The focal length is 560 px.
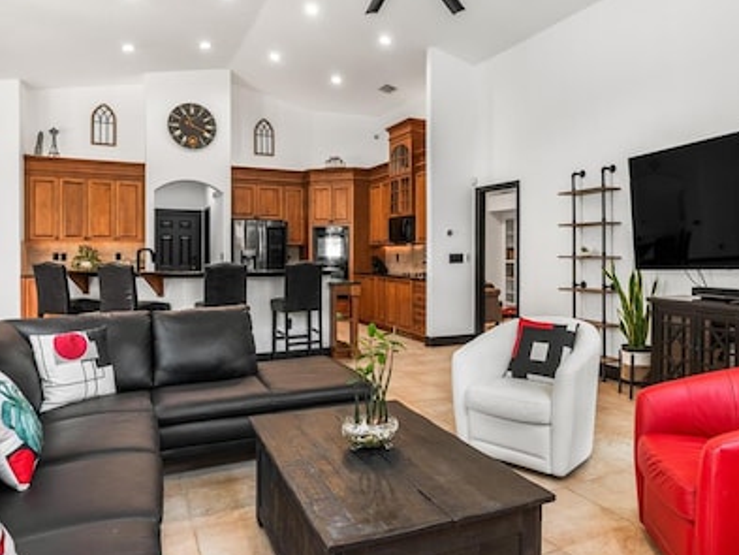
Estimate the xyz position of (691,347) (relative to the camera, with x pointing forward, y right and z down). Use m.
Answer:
(3.98, 2.40, 0.52)

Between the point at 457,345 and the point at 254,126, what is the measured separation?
16.6ft

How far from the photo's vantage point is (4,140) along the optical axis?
7.87 meters

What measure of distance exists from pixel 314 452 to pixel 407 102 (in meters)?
8.01

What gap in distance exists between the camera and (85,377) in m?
3.18

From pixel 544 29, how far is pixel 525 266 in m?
2.72

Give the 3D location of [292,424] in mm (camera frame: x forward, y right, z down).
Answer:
(2526, -328, 642)

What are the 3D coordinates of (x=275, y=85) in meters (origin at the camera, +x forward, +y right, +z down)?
(8.83, -1.44, -3.01)

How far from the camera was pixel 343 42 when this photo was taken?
6.89 metres

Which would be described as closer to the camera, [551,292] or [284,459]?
[284,459]

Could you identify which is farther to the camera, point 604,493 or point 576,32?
point 576,32

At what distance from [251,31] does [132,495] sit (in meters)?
6.16

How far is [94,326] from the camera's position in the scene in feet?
11.2

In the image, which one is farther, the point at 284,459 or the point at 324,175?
the point at 324,175

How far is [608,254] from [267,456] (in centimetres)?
418

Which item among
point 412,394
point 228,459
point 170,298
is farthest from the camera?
point 170,298

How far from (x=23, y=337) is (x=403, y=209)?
19.3ft

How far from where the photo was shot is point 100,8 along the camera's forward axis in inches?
233

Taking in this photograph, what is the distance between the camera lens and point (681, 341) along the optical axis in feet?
13.4

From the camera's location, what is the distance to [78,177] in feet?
27.1

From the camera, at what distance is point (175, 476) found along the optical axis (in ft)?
10.6

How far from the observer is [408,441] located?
2249 millimetres

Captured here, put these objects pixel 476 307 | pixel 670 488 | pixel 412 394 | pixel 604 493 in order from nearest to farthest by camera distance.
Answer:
pixel 670 488 → pixel 604 493 → pixel 412 394 → pixel 476 307
